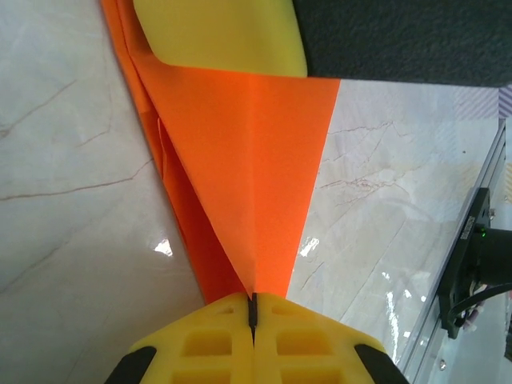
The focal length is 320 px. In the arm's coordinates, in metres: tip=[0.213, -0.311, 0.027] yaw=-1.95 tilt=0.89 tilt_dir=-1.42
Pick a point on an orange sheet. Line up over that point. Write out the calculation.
Orange sheet: at (235, 139)
Going straight down, the gripper lands at: (227, 301)
Gap right in the image ~ 0.001 m
Gap up in the image ~ 0.051 m
Image right, in the arm's axes = (cos(yaw), sin(yaw)) = (cos(-1.95), sin(-1.95)) = (-0.370, -0.929)
Image up, in the arm's axes = (-sin(yaw), cos(yaw)) = (0.929, -0.370)
Move = gap right * image right + gap up * image up = 0.001 * (-0.370, -0.929) + 0.051 * (0.929, -0.370) = (0.047, -0.020) m
New position = tip + move = (0.213, -0.311) + (0.047, -0.020) = (0.260, -0.331) m
Distance to move = sqrt(0.047**2 + (-0.020)**2) = 0.051 m
Lined up before moving (within 0.02 m)? 0.051 >= 0.02, so no
